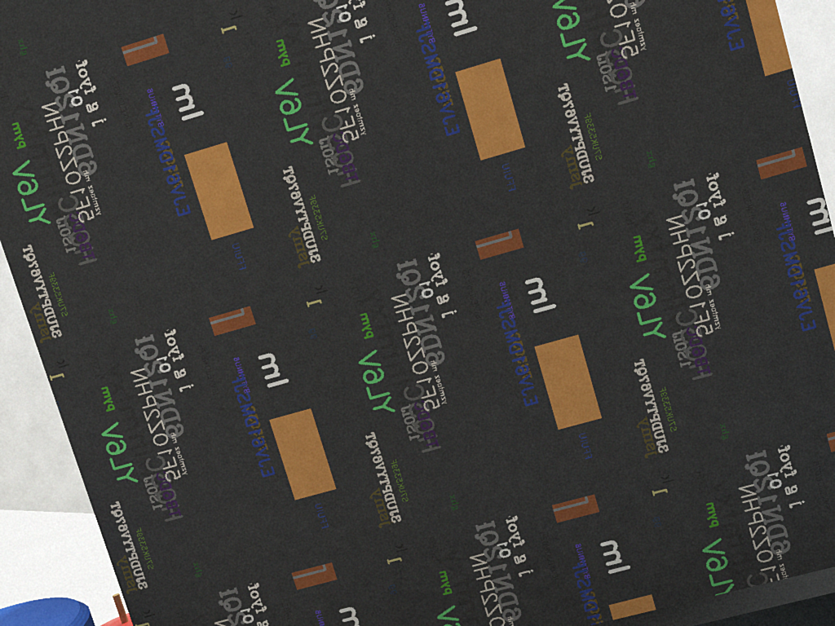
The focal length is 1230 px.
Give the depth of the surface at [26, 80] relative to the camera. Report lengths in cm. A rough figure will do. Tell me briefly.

30cm from the camera.

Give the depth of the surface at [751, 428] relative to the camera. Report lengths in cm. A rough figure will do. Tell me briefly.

30cm from the camera.

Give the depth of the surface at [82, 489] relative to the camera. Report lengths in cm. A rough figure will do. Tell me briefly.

320cm from the camera.

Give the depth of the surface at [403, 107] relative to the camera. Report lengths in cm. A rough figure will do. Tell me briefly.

29cm from the camera.

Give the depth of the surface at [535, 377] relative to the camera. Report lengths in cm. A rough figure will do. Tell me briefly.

30cm from the camera.

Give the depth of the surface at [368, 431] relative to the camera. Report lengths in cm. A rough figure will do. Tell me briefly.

31cm from the camera.

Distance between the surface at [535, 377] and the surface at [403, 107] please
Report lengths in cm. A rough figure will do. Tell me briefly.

Just about 7cm.

